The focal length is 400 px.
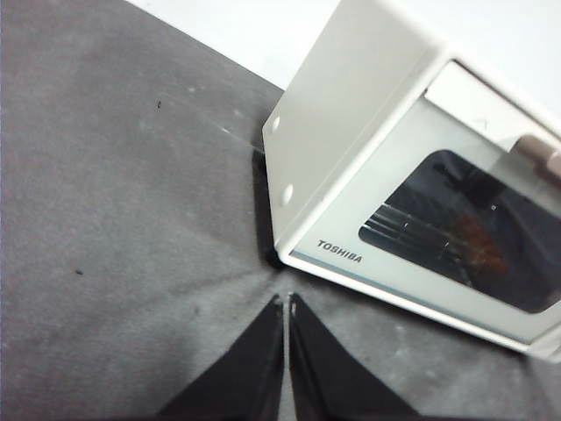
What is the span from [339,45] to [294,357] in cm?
29.3

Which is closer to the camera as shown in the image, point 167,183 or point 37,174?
point 37,174

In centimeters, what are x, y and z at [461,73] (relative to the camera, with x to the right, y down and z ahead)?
(9.4, -7.4, 21.6)

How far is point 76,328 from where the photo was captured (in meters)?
0.204

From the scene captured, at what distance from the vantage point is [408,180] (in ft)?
0.858

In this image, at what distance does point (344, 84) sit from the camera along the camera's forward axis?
0.295 meters

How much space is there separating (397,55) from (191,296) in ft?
0.654

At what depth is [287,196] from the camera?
311mm

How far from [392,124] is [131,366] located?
0.194 meters

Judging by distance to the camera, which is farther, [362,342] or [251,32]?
[251,32]

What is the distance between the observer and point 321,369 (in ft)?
0.253

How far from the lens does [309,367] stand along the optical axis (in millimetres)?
78

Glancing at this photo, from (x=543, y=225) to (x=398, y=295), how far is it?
122 millimetres

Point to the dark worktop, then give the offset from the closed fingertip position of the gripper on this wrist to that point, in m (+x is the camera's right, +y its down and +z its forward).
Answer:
(124, 220), offset (-0.112, -0.020, 0.143)

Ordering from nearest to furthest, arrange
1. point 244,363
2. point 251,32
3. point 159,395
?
point 244,363
point 159,395
point 251,32

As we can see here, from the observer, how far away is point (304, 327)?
0.094 meters

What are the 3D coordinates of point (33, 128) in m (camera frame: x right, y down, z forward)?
(-0.186, -0.061, 0.293)

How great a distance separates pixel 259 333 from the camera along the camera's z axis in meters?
0.092
